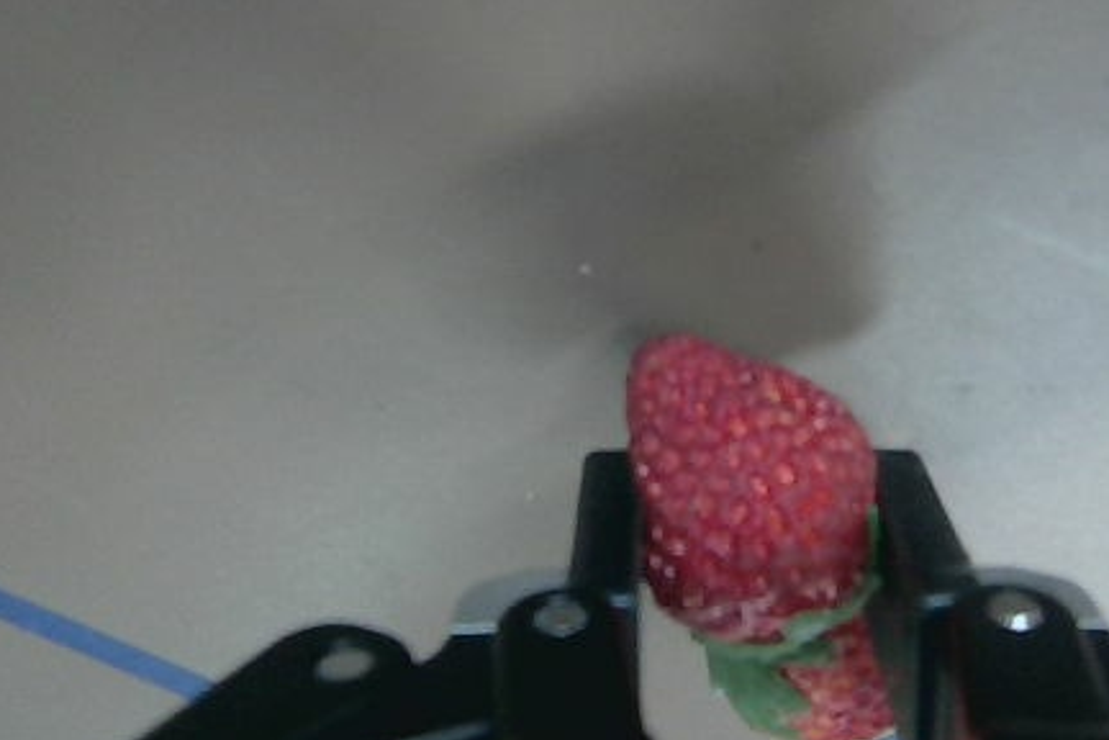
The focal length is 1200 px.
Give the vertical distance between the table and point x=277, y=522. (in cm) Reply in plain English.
Its height is 0.0 cm.
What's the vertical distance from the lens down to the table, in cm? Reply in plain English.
It's 9.2 cm up.
